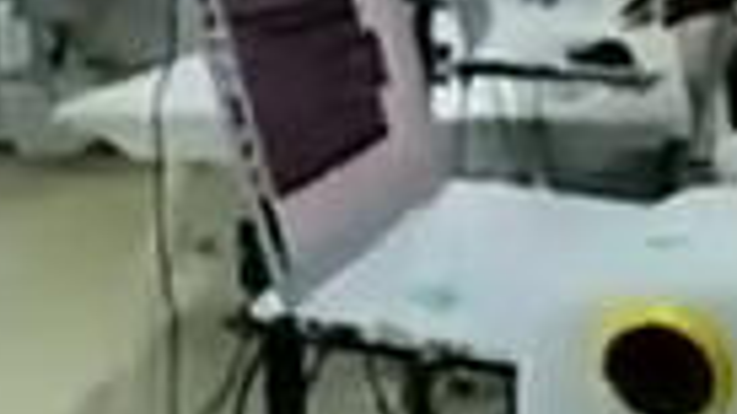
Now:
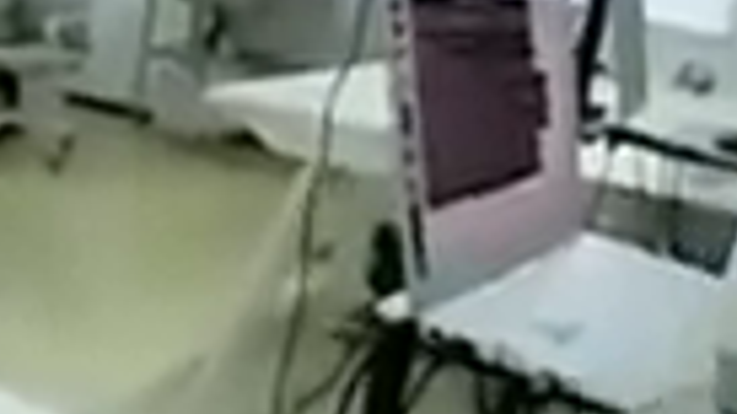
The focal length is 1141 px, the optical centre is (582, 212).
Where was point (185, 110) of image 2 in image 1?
[42, 131]
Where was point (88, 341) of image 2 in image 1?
out of view
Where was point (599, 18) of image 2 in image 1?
out of view
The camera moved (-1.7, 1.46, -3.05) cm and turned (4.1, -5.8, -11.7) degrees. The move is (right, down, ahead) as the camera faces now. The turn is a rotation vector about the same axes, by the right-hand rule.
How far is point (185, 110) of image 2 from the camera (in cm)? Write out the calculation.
In image 1: (42, 131)
Lens distortion: too large to triangulate
Estimated depth ≈ 491.2 cm
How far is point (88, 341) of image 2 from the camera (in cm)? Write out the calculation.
In image 1: out of view, so can't triangulate
Estimated depth ≈ 278.6 cm
